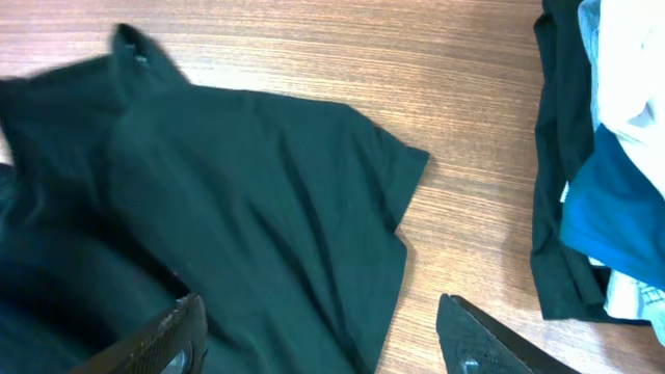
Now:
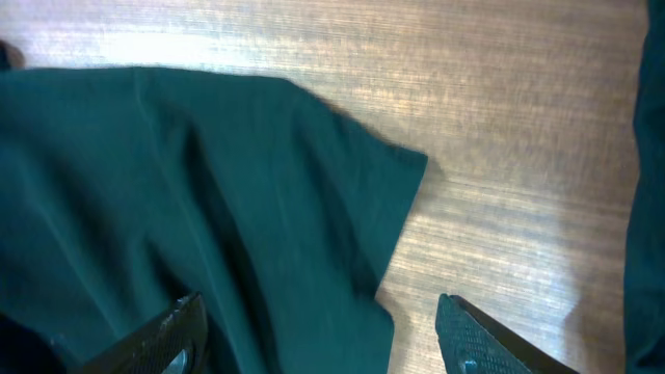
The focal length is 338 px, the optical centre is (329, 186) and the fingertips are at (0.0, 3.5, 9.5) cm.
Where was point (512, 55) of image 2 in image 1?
[473, 93]
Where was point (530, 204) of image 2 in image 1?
[482, 177]
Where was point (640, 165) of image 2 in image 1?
[537, 154]
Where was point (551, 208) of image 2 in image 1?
[494, 179]
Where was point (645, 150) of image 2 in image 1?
[539, 145]
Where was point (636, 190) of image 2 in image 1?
[537, 168]
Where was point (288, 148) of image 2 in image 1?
[346, 146]
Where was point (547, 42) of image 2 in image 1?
[492, 87]
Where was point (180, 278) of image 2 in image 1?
[268, 226]
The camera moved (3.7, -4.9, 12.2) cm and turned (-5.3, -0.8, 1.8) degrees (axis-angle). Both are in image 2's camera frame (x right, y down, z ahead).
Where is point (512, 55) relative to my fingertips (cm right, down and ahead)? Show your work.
In image 1: (473, 93)
Lens distortion: small
With the camera's turn undone = (473, 93) rotated by (5.3, 0.8, -1.8) degrees = (480, 53)
Shift in x = 480 - 512 = -32 px
Pixels from centre = 480 - 329 = 151 px
Depth = (focal length * move right - pixels from centre * move ahead) / shift = (338 * 3.7 - 151 * 12.2) / (-32) = (1250.6 - 1842.2) / (-32) = -591.6 / (-32) = 18.5 cm
Right of the camera ≈ 10.2 cm
Down from the camera ≈ -7.2 cm
Offset = (right, down, depth) - fingertips = (10.2, -7.2, 18.5) - (0.0, 3.5, 9.5) = (10.2, -10.7, 9.0) cm
Between the fingers? no
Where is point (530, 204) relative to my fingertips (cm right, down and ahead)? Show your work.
In image 1: (482, 177)
Lens distortion: small
With the camera's turn undone = (482, 177) rotated by (5.3, 0.8, -1.8) degrees = (488, 140)
Shift in y = 140 - 204 = -64 px
Pixels from centre = 140 - 186 = -46 px
Depth = (focal length * move down - pixels from centre * move ahead) / shift = (338 * (-4.9) - (-46) * 12.2) / (-64) = (-1656.2 - (-561.2)) / (-64) = -1095 / (-64) = 17.1 cm
Right of the camera = (x - centre x) * depth / focal length = (530 - 329) * 17.1 / 338 = 10.2 cm
Down from the camera = (y - centre y) * depth / focal length = (204 - 186) * 17.1 / 338 = 0.9 cm
Offset = (right, down, depth) - fingertips = (10.2, 0.9, 17.1) - (0.0, 3.5, 9.5) = (10.2, -2.6, 7.6) cm
Between the fingers? no
